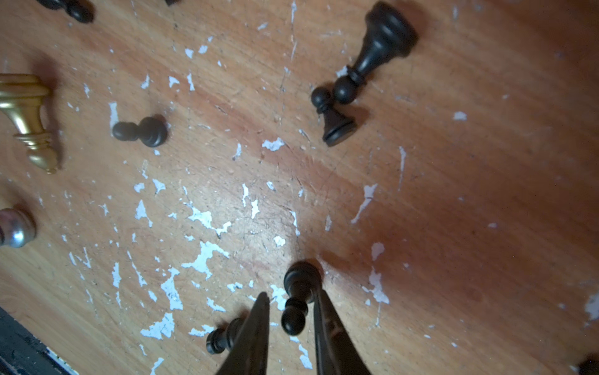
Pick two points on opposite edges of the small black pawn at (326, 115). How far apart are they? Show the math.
True span ≈ 2.3 cm
Endpoints: (311, 98), (346, 138)
Span in the image = √((346 − 311)² + (138 − 98)²) = 53 px
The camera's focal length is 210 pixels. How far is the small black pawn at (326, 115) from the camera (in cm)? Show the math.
Depth = focal length × true span ÷ span in the image = 210 × 2.3 ÷ 53 = 9.1 cm
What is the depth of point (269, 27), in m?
0.098
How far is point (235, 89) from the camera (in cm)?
10.7
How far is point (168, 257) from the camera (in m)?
0.140
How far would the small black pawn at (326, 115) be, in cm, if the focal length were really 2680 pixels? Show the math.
Depth = focal length × true span ÷ span in the image = 2680 × 2.3 ÷ 53 = 116.3 cm
